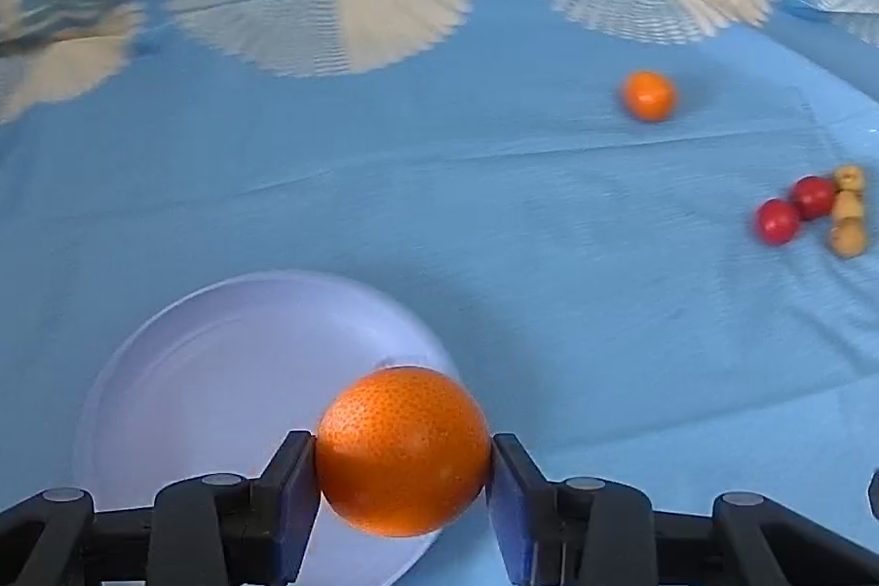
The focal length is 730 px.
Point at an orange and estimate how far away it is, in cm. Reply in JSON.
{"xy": [402, 456], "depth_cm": 12.7}
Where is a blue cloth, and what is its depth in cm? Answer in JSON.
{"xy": [592, 276], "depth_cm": 42.5}
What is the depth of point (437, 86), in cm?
52.7
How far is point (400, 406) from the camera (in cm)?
13.1
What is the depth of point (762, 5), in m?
0.584
